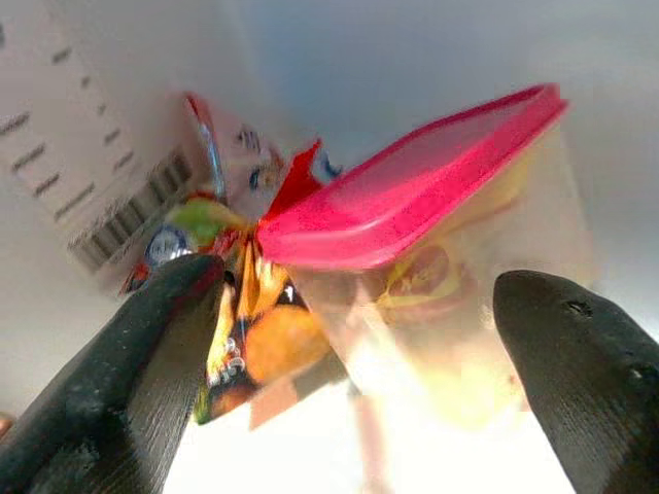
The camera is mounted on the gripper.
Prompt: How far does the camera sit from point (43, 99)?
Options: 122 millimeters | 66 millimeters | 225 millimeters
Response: 122 millimeters

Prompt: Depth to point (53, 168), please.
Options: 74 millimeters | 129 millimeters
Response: 129 millimeters

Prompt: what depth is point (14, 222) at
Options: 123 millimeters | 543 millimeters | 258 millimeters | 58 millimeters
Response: 123 millimeters

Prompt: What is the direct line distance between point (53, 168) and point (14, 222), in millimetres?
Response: 20 millimeters

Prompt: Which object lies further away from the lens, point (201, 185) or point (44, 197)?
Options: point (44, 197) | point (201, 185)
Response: point (201, 185)

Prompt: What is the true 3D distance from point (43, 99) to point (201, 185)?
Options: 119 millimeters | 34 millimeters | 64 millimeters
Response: 64 millimeters

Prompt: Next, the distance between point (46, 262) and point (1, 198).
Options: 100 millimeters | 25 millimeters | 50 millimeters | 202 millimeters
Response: 25 millimeters

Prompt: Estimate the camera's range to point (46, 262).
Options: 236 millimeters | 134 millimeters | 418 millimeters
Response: 134 millimeters

